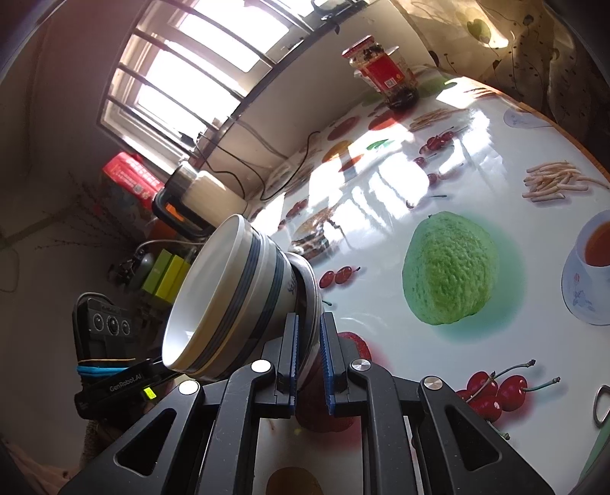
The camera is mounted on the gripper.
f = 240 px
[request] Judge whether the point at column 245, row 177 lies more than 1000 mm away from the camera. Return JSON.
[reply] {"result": false}
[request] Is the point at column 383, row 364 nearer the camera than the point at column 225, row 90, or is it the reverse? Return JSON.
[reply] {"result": "point at column 383, row 364"}
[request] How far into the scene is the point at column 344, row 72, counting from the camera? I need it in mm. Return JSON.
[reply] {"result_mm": 447}
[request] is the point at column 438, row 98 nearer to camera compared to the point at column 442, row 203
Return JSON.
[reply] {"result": false}
